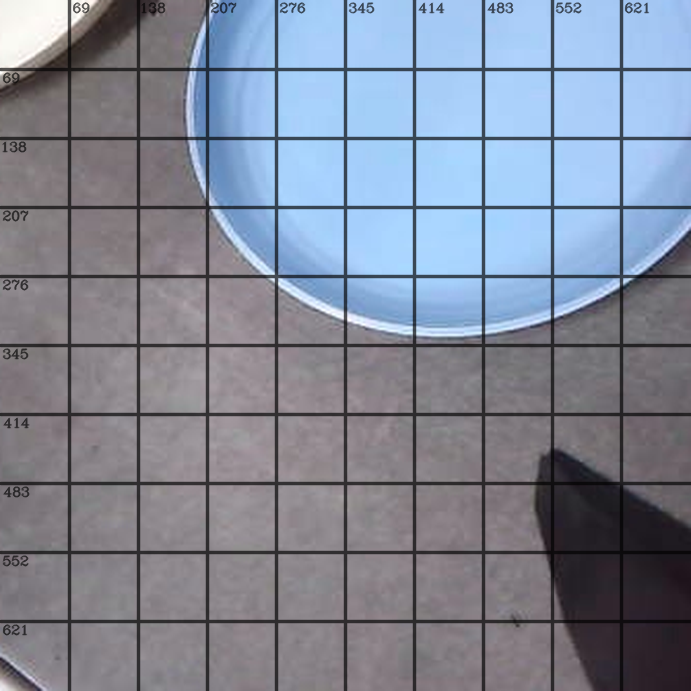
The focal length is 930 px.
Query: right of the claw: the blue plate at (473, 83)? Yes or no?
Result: Yes.
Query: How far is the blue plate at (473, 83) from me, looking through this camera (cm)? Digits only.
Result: 35.4
